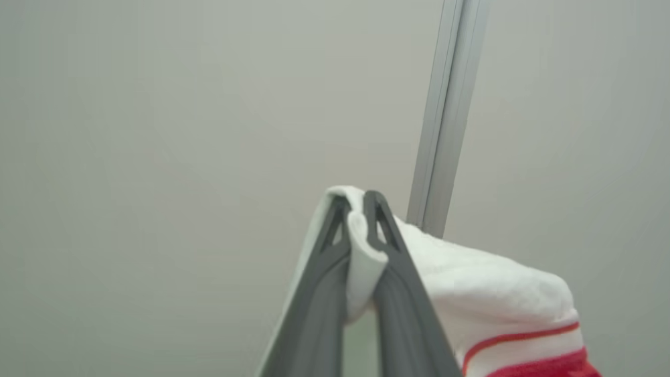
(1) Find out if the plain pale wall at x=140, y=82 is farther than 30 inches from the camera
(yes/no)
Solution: No
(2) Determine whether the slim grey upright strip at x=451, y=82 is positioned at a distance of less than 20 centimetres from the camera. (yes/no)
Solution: No
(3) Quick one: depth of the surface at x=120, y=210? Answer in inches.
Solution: About 16.6 inches.
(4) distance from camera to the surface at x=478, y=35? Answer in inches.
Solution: 17.6 inches, roughly.
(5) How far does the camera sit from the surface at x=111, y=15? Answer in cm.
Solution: It's 37.5 centimetres away.
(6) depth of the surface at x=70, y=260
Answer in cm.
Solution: The surface at x=70, y=260 sits about 42.6 centimetres away.
